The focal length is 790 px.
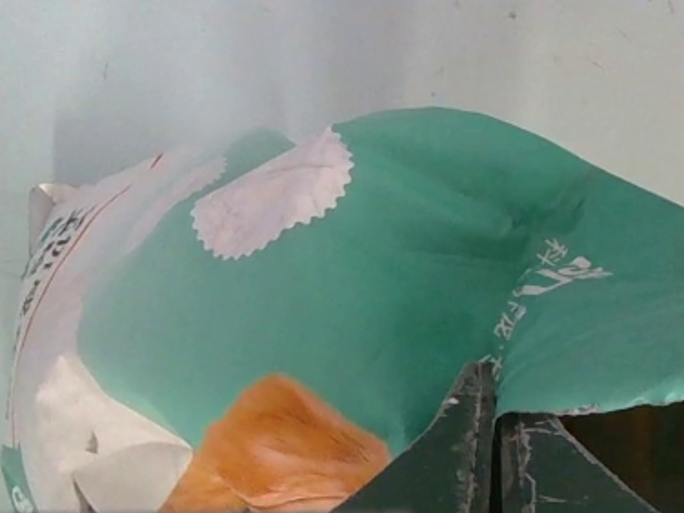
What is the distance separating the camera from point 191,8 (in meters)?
0.47

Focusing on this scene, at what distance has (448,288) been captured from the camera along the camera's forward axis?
168 mm

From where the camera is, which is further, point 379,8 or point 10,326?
point 379,8

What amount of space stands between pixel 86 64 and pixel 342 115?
13.7 centimetres

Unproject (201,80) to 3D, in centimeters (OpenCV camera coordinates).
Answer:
(-7.4, -9.6, 45.9)

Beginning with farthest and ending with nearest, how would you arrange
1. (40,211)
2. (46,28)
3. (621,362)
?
(46,28), (40,211), (621,362)

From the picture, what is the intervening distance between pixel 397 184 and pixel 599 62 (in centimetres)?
33.0

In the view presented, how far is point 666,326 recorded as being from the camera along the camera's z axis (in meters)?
0.13

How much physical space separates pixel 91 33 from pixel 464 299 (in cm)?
36.1

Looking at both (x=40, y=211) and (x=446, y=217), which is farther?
(x=40, y=211)

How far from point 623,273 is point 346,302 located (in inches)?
2.40

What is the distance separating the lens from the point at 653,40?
467 mm

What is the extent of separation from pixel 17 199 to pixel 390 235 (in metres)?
0.32

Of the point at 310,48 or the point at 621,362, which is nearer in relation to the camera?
the point at 621,362

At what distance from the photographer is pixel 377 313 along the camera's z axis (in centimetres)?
16.9

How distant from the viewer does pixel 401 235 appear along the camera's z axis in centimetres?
17.9

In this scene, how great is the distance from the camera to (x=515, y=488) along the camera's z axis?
87 millimetres

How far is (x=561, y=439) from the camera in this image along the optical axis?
0.331 feet

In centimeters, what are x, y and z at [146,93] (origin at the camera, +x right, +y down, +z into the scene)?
(-10.2, -8.7, 45.8)

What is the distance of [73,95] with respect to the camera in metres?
0.46

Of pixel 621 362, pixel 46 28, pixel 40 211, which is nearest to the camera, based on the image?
pixel 621 362

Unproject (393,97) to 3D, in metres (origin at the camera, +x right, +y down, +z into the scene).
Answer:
(0.031, -0.091, 0.459)
